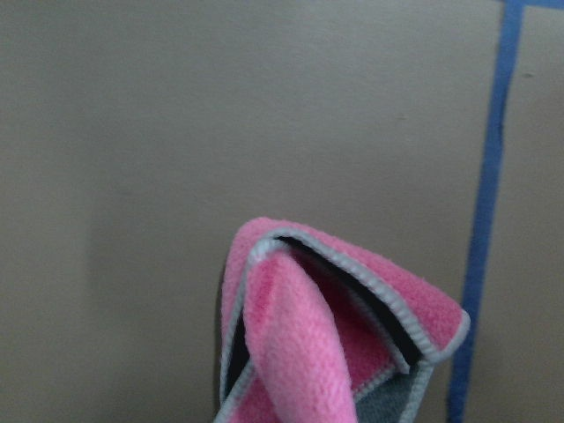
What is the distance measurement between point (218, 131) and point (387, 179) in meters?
0.08

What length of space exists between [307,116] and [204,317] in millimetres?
104

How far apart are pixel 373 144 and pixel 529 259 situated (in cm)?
9.3

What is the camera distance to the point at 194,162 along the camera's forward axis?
0.18 m

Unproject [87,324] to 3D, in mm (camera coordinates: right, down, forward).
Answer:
(-89, 52, 184)

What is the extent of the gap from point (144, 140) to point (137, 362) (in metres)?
0.10

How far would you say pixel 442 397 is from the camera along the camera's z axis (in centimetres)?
19.4

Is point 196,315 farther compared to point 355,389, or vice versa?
point 196,315

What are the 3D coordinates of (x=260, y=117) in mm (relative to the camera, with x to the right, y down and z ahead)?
(-10, -42, 185)

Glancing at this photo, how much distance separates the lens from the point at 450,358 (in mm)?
190

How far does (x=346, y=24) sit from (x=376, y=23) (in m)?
0.01

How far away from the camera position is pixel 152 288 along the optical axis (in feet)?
0.61

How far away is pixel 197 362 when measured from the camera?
0.19 metres

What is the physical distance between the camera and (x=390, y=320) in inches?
6.32

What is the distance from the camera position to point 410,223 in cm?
19.1

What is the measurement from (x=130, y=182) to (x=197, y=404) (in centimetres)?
10.6

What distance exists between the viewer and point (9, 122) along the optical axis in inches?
7.07

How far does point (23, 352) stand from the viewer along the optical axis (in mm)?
184

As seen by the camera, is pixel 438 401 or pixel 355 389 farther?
pixel 438 401

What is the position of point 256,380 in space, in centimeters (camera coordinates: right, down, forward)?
(-1.0, 6.4, 15.3)
